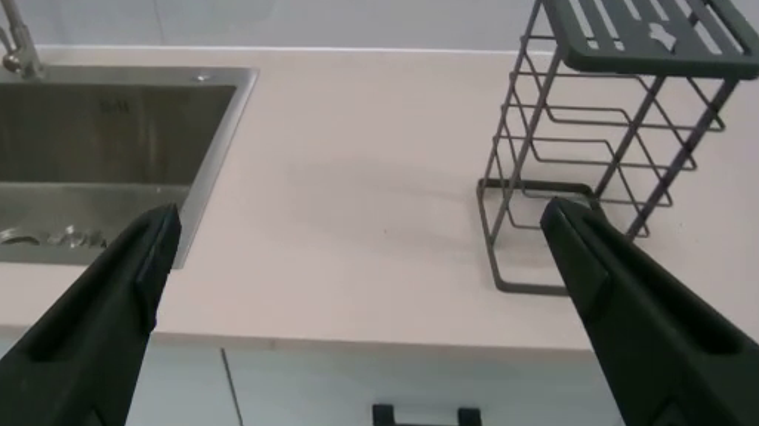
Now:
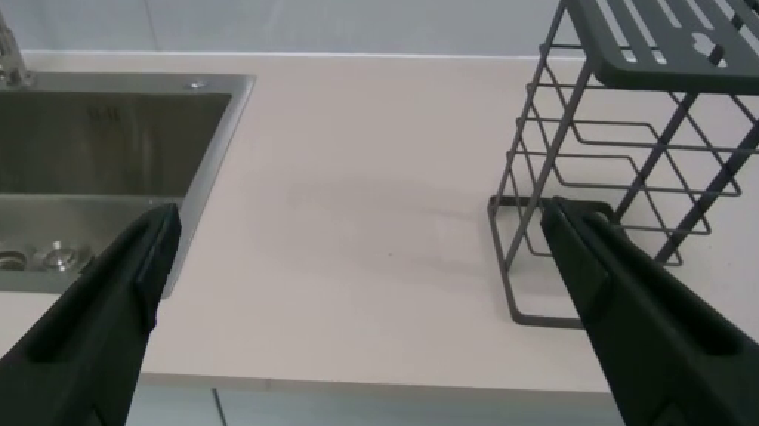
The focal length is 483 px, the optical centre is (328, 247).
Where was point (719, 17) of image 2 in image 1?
[674, 9]
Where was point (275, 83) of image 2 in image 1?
[277, 76]
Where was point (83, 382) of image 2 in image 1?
on the gripper
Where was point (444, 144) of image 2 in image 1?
[436, 132]
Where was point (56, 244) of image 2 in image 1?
[69, 229]
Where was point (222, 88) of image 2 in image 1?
[227, 80]
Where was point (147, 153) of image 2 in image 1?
[154, 143]
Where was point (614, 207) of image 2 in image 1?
[593, 189]
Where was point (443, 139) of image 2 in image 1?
[435, 128]
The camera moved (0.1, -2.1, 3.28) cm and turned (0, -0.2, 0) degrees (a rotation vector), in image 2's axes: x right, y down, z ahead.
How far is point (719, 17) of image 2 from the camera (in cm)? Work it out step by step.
In image 1: (674, 9)
Lens distortion: too large to triangulate
Depth ≈ 26.6 cm
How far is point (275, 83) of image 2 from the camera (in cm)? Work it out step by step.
In image 1: (277, 76)
Lens distortion: small
Without the rotation = (277, 76) rotated by (0, 0.2, 0) degrees = (279, 76)
Shift in y = 76 - 83 = -7 px, too small to triangulate
Depth ≈ 62.9 cm
